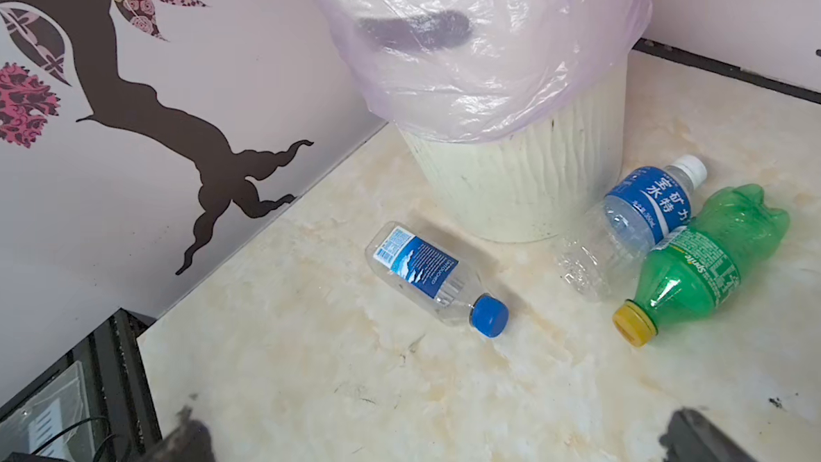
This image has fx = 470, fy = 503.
- Which way should a wrist camera swing, left or right, to re-center its view from the yellow cap at 631,319 to the blue label at 409,255?
- left
- If a robot asked for the leftmost of the yellow cap at 631,319 and the blue label at 409,255 picked the yellow cap at 631,319, did it make a mistake?
- yes
